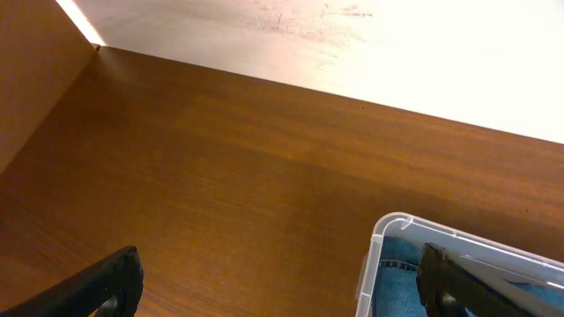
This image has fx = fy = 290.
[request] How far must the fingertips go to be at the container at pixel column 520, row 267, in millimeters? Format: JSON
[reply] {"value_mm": 313}
